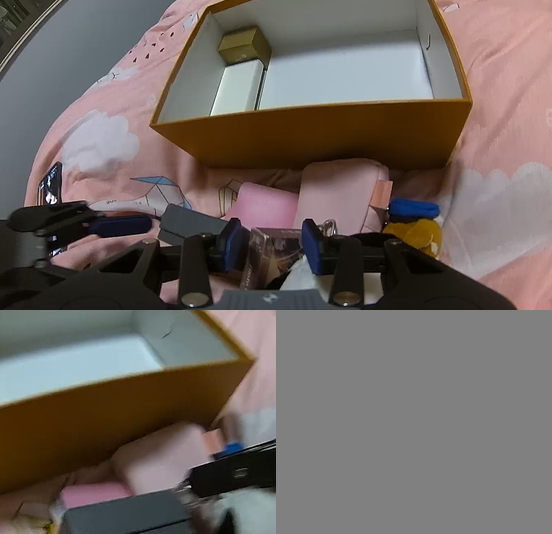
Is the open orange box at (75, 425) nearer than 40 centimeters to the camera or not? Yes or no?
yes
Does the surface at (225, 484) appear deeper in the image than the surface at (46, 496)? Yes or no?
no
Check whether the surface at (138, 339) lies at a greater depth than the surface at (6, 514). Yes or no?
yes
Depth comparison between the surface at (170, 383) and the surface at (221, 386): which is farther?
the surface at (221, 386)
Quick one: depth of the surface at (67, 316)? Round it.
approximately 41 centimeters
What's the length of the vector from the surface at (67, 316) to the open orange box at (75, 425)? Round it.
approximately 23 centimeters
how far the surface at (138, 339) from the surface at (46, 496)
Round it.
approximately 29 centimeters
